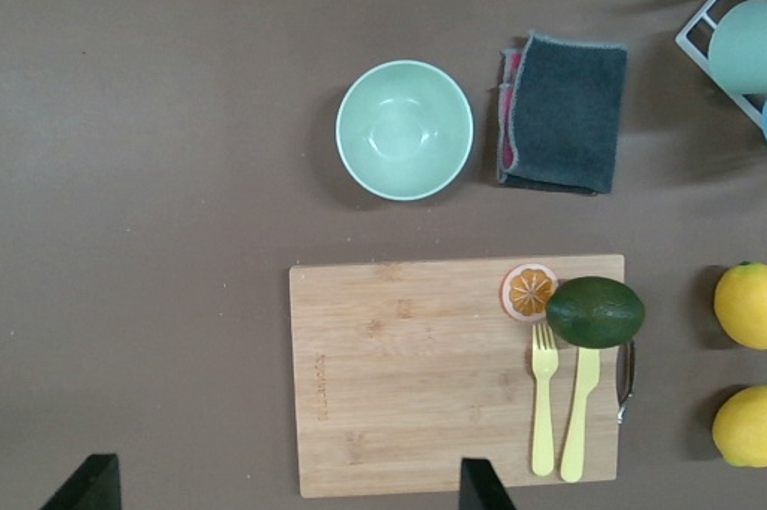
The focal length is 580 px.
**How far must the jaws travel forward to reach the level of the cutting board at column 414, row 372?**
0.398 meters forward.

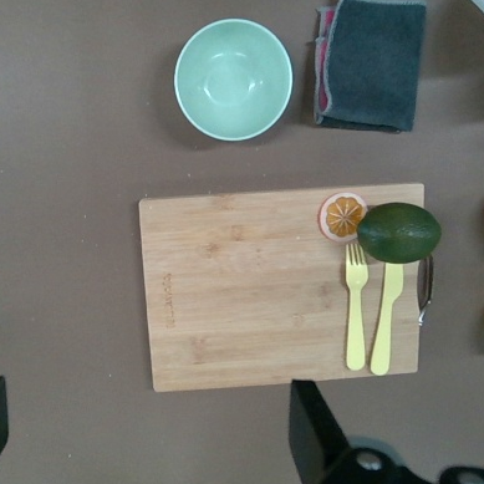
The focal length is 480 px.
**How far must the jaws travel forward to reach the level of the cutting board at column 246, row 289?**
0.396 meters forward.

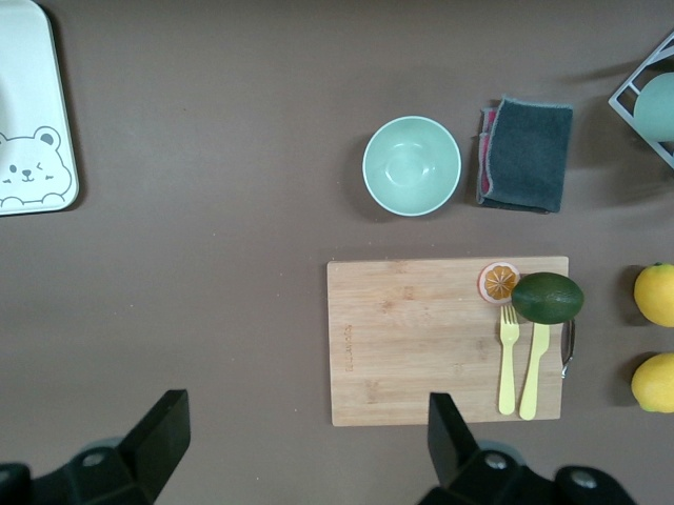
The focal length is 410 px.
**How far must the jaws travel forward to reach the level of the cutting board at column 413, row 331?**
0.389 meters forward.

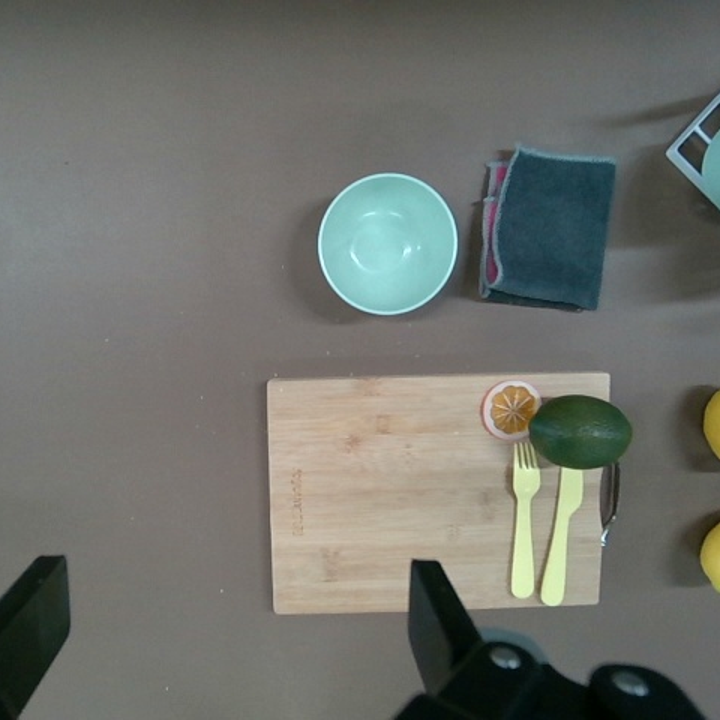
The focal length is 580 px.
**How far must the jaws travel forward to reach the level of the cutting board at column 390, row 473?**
0.389 meters forward.

